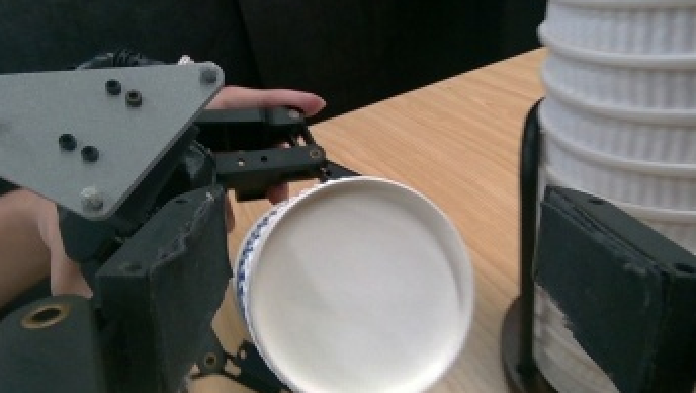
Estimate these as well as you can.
Prompt: Which has the larger depth value, point (527, 225) or point (638, 199)?
Response: point (527, 225)

Prompt: What's the distance to point (660, 80) from the camera position in cm? No need to be exact. Leave out the unit.
Response: 11

Prompt: Which one is more distant from the lens: point (626, 94) or point (680, 290)?
Response: point (626, 94)

Prompt: Camera-to-point (122, 92) range in cm? No need to be exact. Leave out the unit.
Response: 13

Prompt: How far away from the viewer does point (375, 355) sit in cm? No need to be exact. Leave out the unit.
Response: 14

